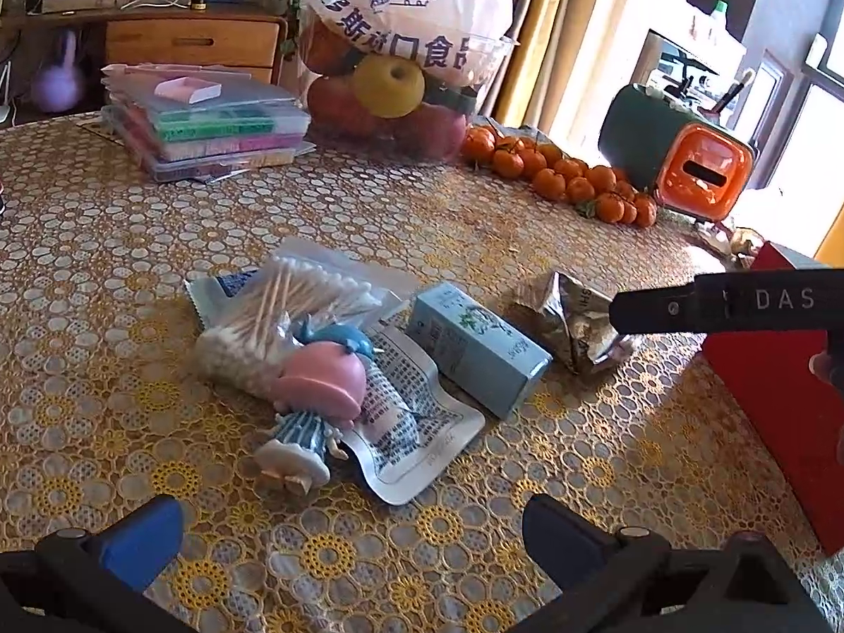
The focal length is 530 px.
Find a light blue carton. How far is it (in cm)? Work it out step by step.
Position in the image: (475, 348)
Edge pixels: (415, 300), (530, 391)
Size in the image = sqrt((530 - 415)^2 + (391 - 300)^2) = 147 px
Physical size ≈ 7.3 cm
Depth = focal length * physical size / size in the image = 530 * 7.3 / 147 = 26.3 cm
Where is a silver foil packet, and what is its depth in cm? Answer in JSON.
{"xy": [574, 320], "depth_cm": 29.5}
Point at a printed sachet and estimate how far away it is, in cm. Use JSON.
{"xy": [416, 439], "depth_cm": 22.6}
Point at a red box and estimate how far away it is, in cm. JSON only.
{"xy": [782, 425], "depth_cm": 27.9}
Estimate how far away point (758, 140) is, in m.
1.902
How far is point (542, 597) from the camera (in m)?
0.190
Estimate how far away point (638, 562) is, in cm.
7.8
